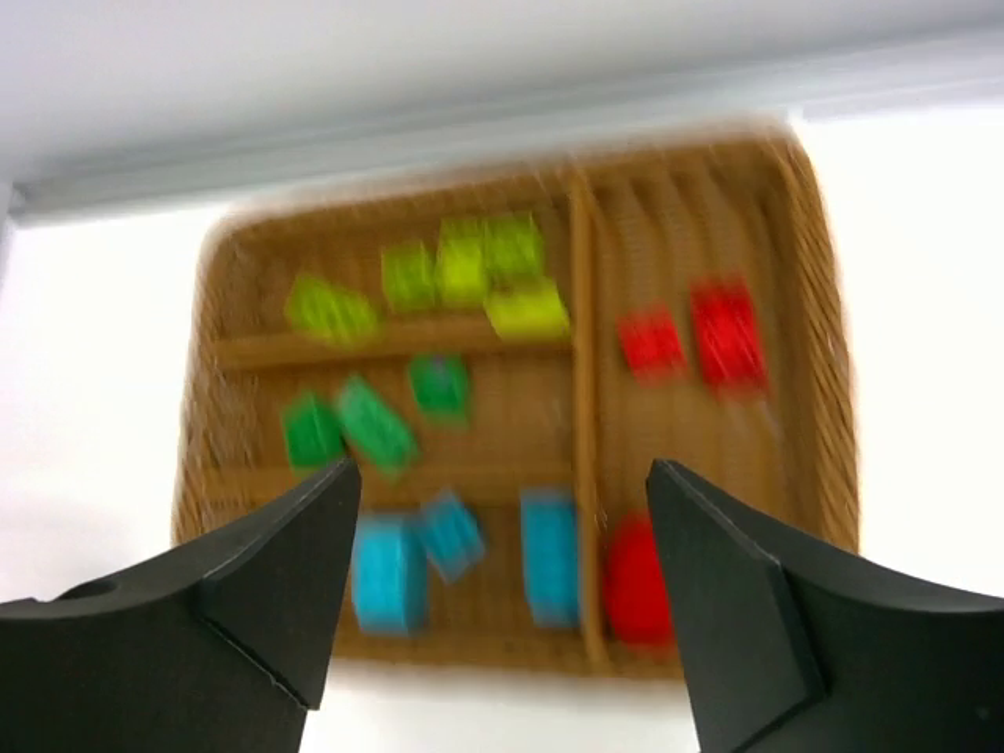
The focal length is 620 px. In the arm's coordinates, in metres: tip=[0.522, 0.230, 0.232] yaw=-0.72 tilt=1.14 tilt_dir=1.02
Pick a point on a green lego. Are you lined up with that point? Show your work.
Green lego: at (311, 430)
Where the gripper would land if it went straight down: (636, 514)
Error right in the image: about -0.210 m
Error up in the image: about 0.058 m
Image right, in the arm's axes = (cos(yaw), sin(yaw)) = (cos(-0.72), sin(-0.72)) = (0.752, -0.659)
Image up, in the arm's axes = (-sin(yaw), cos(yaw)) = (0.659, 0.752)
Move = error right * image right + error up * image up = -0.210 * (0.752, -0.659) + 0.058 * (0.659, 0.752) = (-0.120, 0.182) m
New position = tip + move = (0.522, 0.230) + (-0.120, 0.182) = (0.402, 0.412) m
Distance to move = sqrt((-0.120)^2 + 0.182^2) = 0.218 m
Lined up (within 0.02 m)? 0.218 >= 0.02, so no
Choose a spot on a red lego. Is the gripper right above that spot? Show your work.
Red lego: at (730, 352)
Where the gripper would land if it went straight down: (636, 514)
Error right in the image: about 0.060 m
Error up in the image: about 0.087 m
Image right, in the arm's axes = (cos(yaw), sin(yaw)) = (cos(-0.72), sin(-0.72)) = (0.752, -0.659)
Image up, in the arm's axes = (-sin(yaw), cos(yaw)) = (0.659, 0.752)
Move = error right * image right + error up * image up = 0.060 * (0.752, -0.659) + 0.087 * (0.659, 0.752) = (0.102, 0.026) m
New position = tip + move = (0.522, 0.230) + (0.102, 0.026) = (0.624, 0.256) m
Distance to move = sqrt(0.102^2 + 0.026^2) = 0.105 m
Lined up (within 0.02 m)? 0.105 >= 0.02, so no
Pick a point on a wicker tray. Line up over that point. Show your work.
Wicker tray: at (639, 223)
Where the gripper would land if it went straight down: (636, 514)
Error right in the image: about 0.014 m
Error up in the image: about 0.176 m
Image right, in the arm's axes = (cos(yaw), sin(yaw)) = (cos(-0.72), sin(-0.72)) = (0.752, -0.659)
Image up, in the arm's axes = (-sin(yaw), cos(yaw)) = (0.659, 0.752)
Move = error right * image right + error up * image up = 0.014 * (0.752, -0.659) + 0.176 * (0.659, 0.752) = (0.127, 0.123) m
New position = tip + move = (0.522, 0.230) + (0.127, 0.123) = (0.649, 0.353) m
Distance to move = sqrt(0.127^2 + 0.123^2) = 0.177 m
Already lined up (within 0.02 m)? 0.177 >= 0.02, so no
